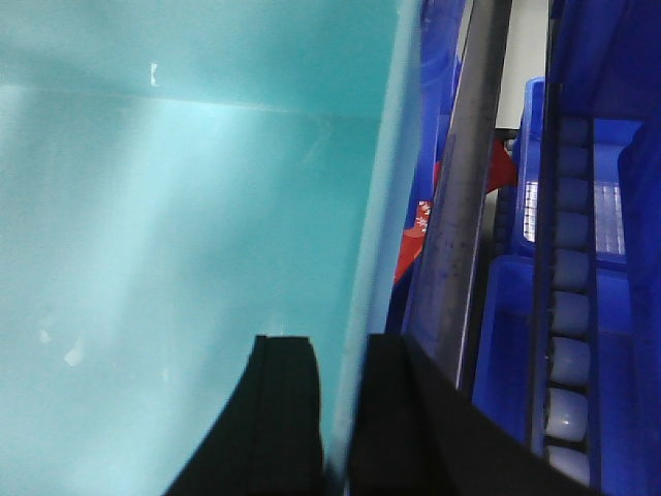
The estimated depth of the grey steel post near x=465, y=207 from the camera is 36 cm.
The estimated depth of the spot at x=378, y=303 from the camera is 12 cm.
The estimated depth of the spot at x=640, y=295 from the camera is 39 cm.
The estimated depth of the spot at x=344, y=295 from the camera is 22 cm.
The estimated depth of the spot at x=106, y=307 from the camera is 22 cm.
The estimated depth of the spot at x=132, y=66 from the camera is 24 cm.
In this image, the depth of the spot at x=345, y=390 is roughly 9 cm.
